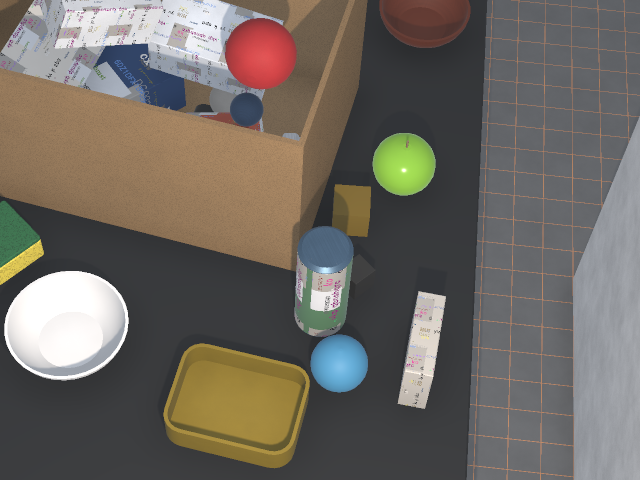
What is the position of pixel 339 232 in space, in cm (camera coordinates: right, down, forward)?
(1.9, -0.7, 120.6)

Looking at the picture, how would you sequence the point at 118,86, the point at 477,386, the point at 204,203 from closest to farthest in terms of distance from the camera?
the point at 204,203 < the point at 118,86 < the point at 477,386

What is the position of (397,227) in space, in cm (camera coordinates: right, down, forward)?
(8.4, -1.3, 137.2)

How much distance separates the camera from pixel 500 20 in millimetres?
2471

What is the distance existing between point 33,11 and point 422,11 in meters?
0.466

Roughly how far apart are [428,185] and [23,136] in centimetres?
44.0

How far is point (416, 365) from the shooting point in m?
1.202

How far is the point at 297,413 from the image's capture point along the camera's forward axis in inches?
49.10

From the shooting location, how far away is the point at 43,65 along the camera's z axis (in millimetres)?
1339

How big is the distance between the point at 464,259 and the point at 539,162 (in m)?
0.982

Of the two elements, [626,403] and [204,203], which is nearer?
[204,203]

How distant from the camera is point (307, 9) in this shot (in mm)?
1379

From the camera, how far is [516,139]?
91.24 inches

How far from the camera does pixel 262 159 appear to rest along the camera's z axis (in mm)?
1185

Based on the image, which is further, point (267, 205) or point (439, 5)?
point (439, 5)

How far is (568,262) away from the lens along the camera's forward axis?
218.0 centimetres

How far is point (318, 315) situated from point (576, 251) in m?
1.040
